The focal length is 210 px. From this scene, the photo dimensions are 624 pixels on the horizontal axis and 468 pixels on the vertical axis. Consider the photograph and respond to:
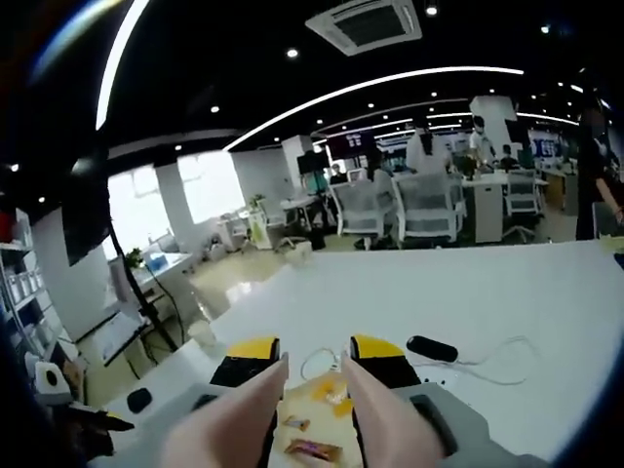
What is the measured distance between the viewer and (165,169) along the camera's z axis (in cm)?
358.7

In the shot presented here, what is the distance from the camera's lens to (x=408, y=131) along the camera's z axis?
15.862ft

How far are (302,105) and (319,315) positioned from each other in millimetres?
3891

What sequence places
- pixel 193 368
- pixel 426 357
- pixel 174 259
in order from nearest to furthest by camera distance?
pixel 426 357, pixel 193 368, pixel 174 259

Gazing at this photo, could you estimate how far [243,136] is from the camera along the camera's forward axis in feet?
13.70

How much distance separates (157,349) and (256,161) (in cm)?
528.1

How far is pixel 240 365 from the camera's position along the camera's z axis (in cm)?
6.8

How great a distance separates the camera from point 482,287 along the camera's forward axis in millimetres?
438

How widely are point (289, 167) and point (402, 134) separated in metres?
3.55

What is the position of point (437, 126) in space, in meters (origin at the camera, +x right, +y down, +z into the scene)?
(3.390, -3.211, 4.339)

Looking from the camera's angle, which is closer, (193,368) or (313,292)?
(193,368)

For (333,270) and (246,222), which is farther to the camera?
(246,222)

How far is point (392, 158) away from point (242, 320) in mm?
5720

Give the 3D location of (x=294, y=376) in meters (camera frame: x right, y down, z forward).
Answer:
(-0.044, 0.291, 0.375)

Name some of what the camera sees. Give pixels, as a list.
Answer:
- container (314, 429)

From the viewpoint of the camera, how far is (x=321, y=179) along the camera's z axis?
12.457 ft

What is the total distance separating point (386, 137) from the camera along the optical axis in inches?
202.88

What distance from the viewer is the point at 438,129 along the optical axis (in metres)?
4.37
